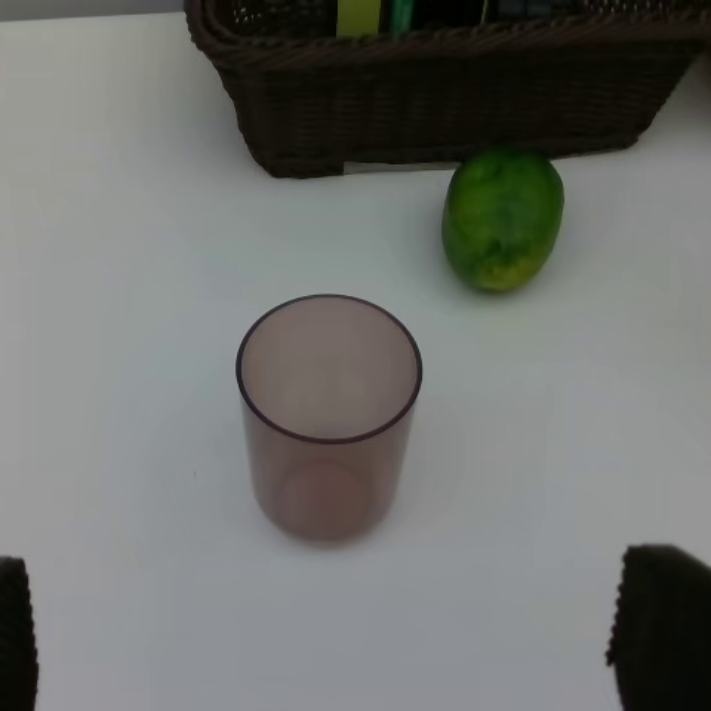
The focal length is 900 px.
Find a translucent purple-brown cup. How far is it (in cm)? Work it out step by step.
Location: (328, 362)
Edge pixels: (329, 295), (329, 539)
Span in pixels = 539 − 295 = 244 px
Real span ≈ 10.8 cm
Depth = focal length × real span ÷ span in pixels = 900 × 10.8 ÷ 244 = 39.8 cm
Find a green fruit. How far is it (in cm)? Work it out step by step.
Location: (505, 193)
Edge pixels: (487, 288), (515, 150)
Span in pixels = √((515 − 487)² + (288 − 150)²) = 141 px
Real span ≈ 7.2 cm
Depth = focal length × real span ÷ span in pixels = 900 × 7.2 ÷ 141 = 46.0 cm
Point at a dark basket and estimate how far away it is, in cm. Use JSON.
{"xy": [578, 82], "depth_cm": 49.9}
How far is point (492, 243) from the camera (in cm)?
44.9
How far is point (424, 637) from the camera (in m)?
0.379
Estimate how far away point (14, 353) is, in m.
0.471
